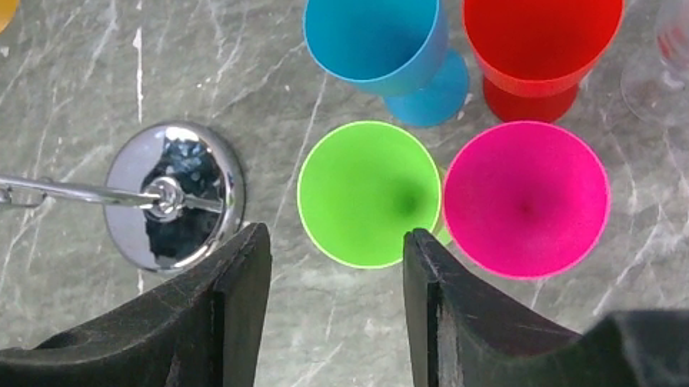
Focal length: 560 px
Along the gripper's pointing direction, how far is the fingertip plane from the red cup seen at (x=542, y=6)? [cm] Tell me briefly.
About 22.2 centimeters along the axis.
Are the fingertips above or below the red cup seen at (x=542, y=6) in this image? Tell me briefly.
The fingertips appear below the red cup seen at (x=542, y=6) in the image.
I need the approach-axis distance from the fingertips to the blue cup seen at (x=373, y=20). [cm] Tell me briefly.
Roughly 24.7 centimeters.
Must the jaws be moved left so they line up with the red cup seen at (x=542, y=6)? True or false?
false
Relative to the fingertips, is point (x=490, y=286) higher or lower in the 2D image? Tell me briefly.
Point (x=490, y=286) is lower in the 2D image.
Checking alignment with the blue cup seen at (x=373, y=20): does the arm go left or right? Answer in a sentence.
It's right for the blue cup seen at (x=373, y=20).
